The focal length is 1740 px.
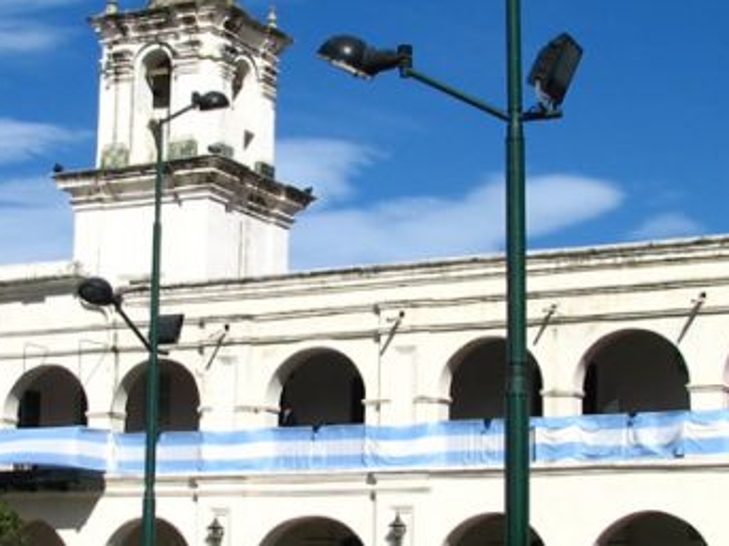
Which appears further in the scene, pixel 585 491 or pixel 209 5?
pixel 209 5

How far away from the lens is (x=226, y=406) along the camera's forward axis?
3446cm

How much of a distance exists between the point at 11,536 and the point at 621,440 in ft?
35.3

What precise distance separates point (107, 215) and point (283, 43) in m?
6.06

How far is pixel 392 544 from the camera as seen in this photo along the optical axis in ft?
106

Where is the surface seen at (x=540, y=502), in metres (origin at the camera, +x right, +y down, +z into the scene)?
(3.12, 4.08, 30.99)

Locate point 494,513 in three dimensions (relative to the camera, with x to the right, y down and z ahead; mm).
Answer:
(2354, 4375, 31726)

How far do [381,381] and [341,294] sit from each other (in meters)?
1.95

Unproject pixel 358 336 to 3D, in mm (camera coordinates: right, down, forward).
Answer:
(-127, 1224, 33358)

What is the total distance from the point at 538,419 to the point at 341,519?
174 inches

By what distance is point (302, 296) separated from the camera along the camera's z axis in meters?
34.0

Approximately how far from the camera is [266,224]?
129ft

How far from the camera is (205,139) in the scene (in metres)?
37.8

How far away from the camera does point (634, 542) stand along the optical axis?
33055 millimetres

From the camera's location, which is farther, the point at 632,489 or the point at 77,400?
the point at 77,400

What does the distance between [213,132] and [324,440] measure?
27.0 feet

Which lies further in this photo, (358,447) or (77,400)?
(77,400)

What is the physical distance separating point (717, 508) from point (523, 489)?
60.7ft

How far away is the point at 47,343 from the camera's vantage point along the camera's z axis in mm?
36519

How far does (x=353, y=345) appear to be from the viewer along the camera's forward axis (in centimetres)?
3338

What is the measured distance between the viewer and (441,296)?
107 feet
